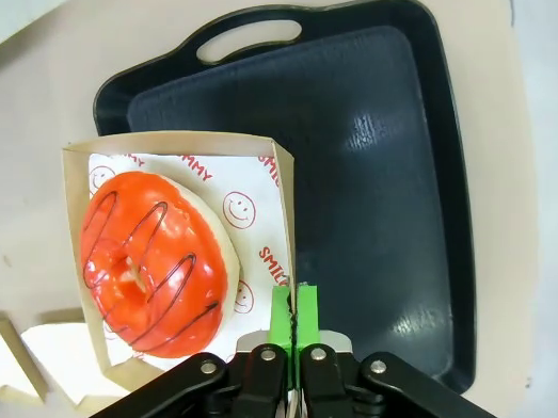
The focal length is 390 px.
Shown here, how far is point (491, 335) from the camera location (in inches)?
14.04

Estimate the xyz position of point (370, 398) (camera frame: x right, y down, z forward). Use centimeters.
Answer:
(2.4, 5.0, 9.2)

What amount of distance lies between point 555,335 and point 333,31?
171.6 centimetres

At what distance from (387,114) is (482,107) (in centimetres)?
8.6

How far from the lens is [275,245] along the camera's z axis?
0.166 meters

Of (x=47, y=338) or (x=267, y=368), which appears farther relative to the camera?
(x=47, y=338)

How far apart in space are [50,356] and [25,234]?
0.510 ft

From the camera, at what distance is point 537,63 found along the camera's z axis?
1.036m

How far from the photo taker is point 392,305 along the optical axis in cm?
35.1

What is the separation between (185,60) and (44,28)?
17.3 centimetres

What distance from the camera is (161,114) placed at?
1.047ft

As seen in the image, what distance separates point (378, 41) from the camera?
0.283m

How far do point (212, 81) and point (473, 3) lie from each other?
23.2 centimetres

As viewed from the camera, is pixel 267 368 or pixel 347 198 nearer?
pixel 267 368

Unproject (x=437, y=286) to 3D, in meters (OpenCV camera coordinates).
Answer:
(0.150, 0.073, 0.340)

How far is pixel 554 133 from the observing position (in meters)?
1.097

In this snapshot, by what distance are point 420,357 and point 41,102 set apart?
0.472m

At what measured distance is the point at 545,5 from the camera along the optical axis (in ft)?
3.176

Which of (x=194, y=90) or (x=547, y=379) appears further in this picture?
(x=547, y=379)

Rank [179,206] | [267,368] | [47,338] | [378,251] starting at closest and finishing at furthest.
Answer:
[267,368]
[179,206]
[378,251]
[47,338]

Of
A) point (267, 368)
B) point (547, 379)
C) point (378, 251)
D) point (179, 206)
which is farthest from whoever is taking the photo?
point (547, 379)

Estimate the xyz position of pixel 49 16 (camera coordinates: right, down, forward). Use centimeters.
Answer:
(-22.9, -19.0, 30.3)

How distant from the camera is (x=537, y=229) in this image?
1.039 feet
